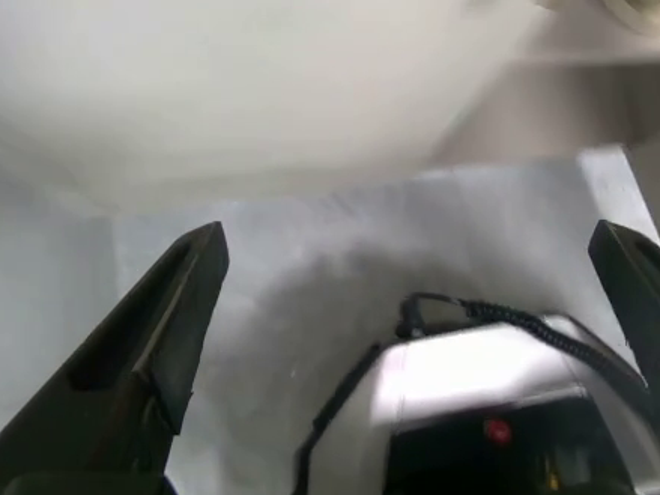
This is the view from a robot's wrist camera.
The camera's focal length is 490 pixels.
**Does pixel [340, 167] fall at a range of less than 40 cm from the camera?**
No.

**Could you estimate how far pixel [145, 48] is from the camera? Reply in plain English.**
The distance between the lens and pixel [145, 48] is 28.2 cm.

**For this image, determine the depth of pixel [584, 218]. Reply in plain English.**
In this image, the depth of pixel [584, 218] is roughly 87.2 cm.

